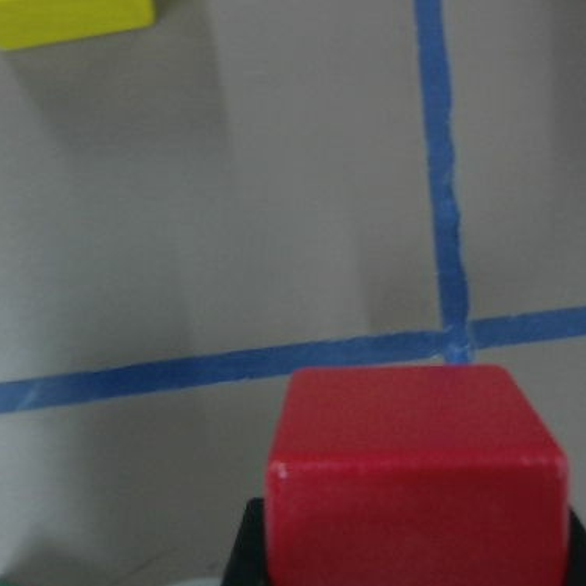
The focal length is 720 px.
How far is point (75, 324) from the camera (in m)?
0.23
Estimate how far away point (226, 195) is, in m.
0.23
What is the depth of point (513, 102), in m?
0.23
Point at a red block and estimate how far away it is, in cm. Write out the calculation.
Location: (416, 482)
Endpoints: (267, 506), (566, 506)
Apparent span = 566 - 267 = 299 px
Real span ≈ 5.2 cm
Distance from the camera = focal length * real span / apparent span = 720 * 5.2 / 299 = 12.5 cm
